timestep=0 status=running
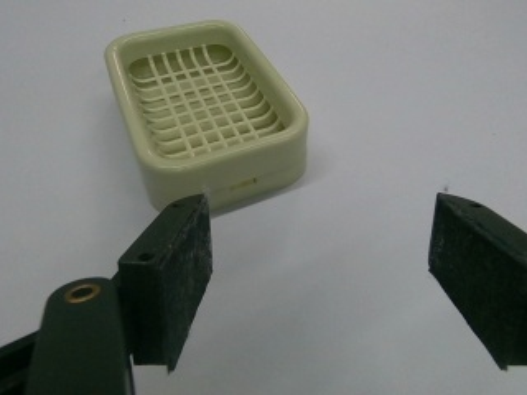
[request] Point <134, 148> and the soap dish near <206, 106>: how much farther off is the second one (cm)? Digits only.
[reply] 4.1
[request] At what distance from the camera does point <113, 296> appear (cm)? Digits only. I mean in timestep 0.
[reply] 6.7
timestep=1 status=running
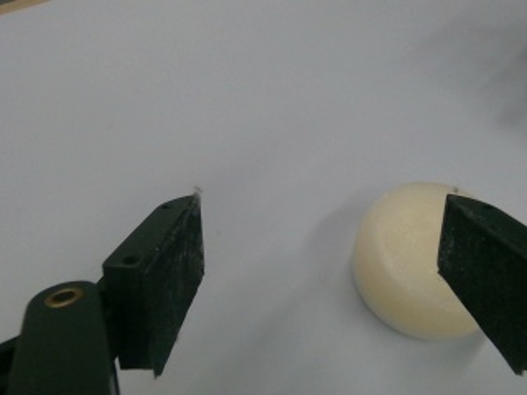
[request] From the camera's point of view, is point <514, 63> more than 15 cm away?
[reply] Yes
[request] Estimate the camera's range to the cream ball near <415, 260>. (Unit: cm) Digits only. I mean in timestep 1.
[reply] 13.6
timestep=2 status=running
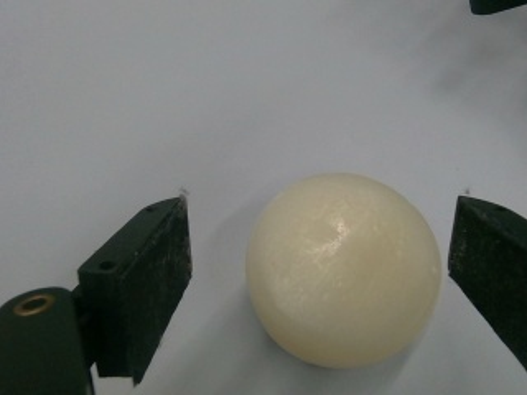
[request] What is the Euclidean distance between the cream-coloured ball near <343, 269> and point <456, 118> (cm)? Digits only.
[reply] 13.4
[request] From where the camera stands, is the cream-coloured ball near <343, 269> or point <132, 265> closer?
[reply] point <132, 265>
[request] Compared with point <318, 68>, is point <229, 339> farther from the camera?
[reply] No
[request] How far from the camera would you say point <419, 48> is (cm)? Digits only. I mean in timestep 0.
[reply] 27.8
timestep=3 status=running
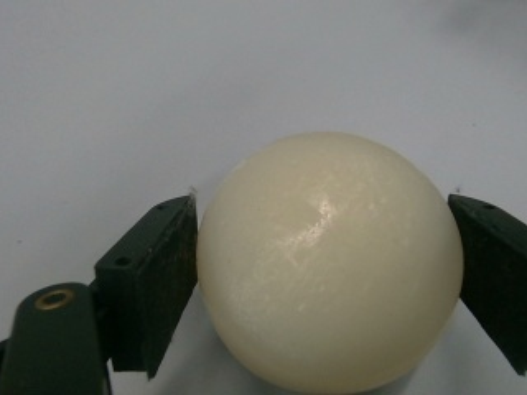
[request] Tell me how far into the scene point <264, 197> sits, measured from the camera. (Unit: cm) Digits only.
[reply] 8.0
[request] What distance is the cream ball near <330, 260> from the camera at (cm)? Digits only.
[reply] 7.2
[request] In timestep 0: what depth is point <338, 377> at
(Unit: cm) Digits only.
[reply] 13.2
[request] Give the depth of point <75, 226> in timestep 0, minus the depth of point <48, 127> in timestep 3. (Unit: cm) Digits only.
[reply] 2.8
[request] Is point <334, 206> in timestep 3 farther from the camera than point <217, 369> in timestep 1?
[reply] No
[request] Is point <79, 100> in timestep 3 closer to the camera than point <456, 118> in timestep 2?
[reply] Yes
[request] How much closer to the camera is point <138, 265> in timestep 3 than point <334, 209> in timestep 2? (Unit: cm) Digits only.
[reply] 5.3
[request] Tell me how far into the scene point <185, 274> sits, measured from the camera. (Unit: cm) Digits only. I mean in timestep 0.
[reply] 8.3
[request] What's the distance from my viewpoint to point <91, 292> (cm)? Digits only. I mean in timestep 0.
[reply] 7.0
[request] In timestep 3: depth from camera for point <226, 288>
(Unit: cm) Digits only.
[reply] 7.6
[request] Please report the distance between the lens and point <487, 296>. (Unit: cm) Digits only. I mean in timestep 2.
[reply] 8.2
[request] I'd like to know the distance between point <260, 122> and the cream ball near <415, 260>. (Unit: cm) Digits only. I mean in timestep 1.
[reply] 13.9
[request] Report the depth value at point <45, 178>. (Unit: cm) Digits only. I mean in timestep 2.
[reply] 17.6
